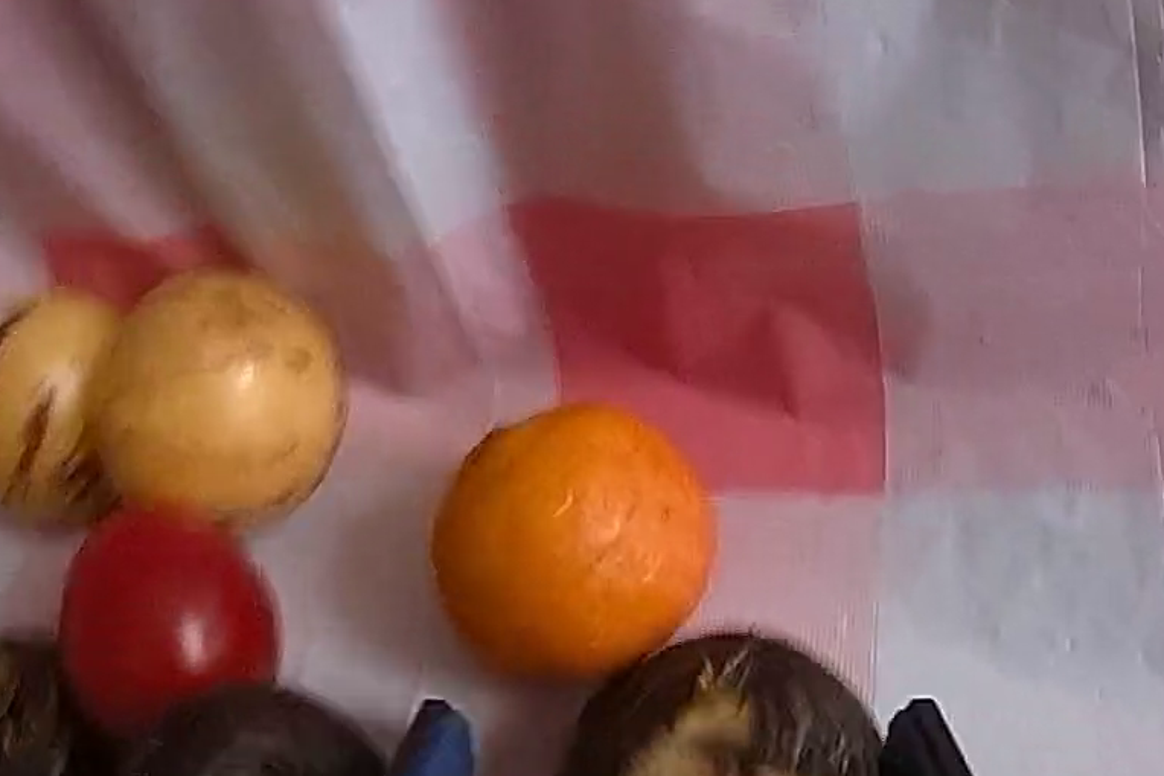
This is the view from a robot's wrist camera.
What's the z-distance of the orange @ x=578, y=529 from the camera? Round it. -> 12cm
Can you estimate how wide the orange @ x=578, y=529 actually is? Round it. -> 4cm
